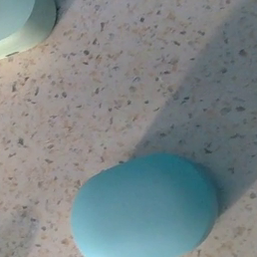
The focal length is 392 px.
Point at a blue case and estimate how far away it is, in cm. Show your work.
Pixel: (143, 210)
Edge pixels: (71, 235), (216, 187)
Size in the image = √((216 − 71)² + (235 − 187)²) = 153 px
Actual size ≈ 6.1 cm
Distance from the camera = focal length × actual size ÷ size in the image = 392 × 6.1 ÷ 153 = 15.6 cm
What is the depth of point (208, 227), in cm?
14.4
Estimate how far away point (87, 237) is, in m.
0.156
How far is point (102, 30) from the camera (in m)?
0.201
